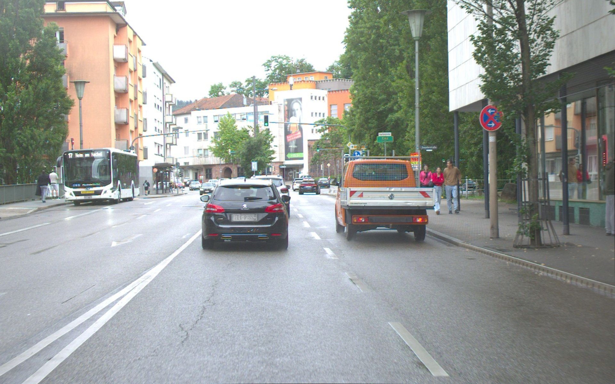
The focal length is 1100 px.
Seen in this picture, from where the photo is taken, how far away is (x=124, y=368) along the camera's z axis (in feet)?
29.3

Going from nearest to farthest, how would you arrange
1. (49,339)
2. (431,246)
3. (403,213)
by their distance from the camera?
(49,339) < (431,246) < (403,213)

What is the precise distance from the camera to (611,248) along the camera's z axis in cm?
2126

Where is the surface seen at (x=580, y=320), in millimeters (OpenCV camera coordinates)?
(2953, 1411, 11762)

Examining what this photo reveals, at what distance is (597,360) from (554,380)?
1016 mm

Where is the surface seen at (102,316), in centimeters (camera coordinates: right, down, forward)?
(-226, 141, 1218)

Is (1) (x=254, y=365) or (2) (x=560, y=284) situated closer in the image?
(1) (x=254, y=365)

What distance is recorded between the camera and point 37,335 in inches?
429

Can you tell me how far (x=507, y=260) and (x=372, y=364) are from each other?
11674 mm

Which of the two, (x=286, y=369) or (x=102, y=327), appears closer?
(x=286, y=369)

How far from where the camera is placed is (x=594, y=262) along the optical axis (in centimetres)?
1818

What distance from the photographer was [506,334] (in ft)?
35.6

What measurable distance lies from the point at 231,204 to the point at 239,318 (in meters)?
9.34

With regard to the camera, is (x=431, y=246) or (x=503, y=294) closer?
(x=503, y=294)

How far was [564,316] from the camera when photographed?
12.2 m

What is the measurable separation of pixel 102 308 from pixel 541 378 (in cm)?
622

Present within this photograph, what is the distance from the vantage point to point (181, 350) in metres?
9.88

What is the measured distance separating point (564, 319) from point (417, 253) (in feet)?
34.1

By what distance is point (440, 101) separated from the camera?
55922 millimetres

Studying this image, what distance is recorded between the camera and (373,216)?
24.8 meters

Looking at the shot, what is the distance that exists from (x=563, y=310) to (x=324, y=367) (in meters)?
4.65

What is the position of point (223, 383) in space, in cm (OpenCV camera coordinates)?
(-63, 148, 835)

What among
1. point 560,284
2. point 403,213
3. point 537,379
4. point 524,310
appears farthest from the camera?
point 403,213
